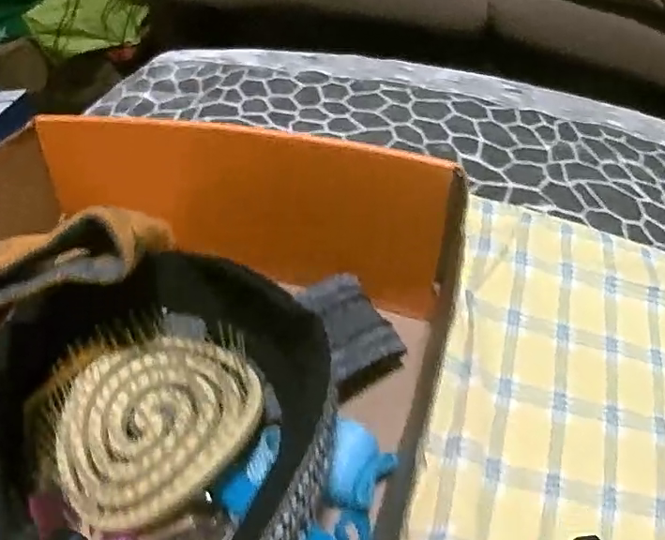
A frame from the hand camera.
what is distance of the surface at (135, 17) to the camera
Options: 1140 millimetres | 2009 millimetres | 3540 millimetres
1140 millimetres
I'm trying to tell which is farther from the camera, the surface at (110, 269) or the surface at (472, 67).
Options: the surface at (110, 269) | the surface at (472, 67)
the surface at (472, 67)
How much farther from the camera is the surface at (560, 35) than the surface at (534, 405)?
Options: 267 millimetres | 126 millimetres | 568 millimetres
568 millimetres
Compare the depth of the surface at (209, 510) and the surface at (647, 160). Which is farther?
Options: the surface at (647, 160) | the surface at (209, 510)
the surface at (647, 160)
